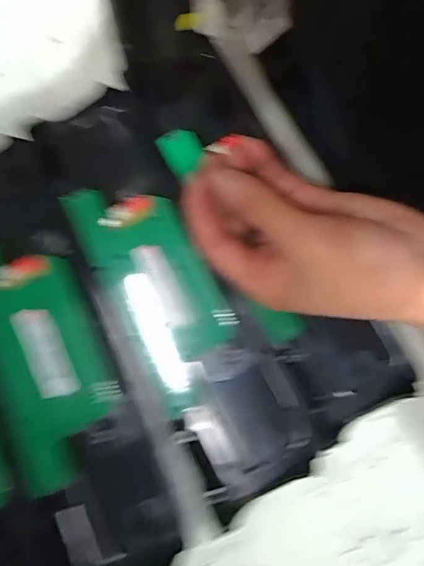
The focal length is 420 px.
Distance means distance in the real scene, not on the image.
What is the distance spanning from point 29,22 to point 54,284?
181 millimetres

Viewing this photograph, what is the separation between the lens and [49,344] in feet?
0.845

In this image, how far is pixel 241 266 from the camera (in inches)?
8.43

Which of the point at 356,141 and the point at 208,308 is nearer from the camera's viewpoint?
the point at 208,308

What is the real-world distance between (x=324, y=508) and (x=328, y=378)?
0.068 meters

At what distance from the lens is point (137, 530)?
261mm

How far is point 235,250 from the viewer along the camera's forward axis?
215 millimetres

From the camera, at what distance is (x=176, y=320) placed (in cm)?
25.6

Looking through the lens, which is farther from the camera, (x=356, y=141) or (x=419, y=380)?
(x=356, y=141)

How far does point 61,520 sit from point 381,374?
186mm

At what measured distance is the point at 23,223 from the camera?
10.36 inches

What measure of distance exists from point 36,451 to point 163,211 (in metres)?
0.146

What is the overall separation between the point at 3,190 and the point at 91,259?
7.8 centimetres

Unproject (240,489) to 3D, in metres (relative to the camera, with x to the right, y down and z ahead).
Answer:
(0.014, 0.100, 0.254)

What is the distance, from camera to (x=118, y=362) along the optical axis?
26.5 centimetres

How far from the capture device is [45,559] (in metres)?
0.254

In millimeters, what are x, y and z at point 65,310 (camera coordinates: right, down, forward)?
(-87, 12, 260)

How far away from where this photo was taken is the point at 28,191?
26.6 cm

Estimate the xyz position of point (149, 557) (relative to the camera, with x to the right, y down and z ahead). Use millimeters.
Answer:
(-33, 132, 260)

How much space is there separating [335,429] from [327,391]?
0.018m

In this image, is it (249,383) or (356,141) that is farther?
(356,141)
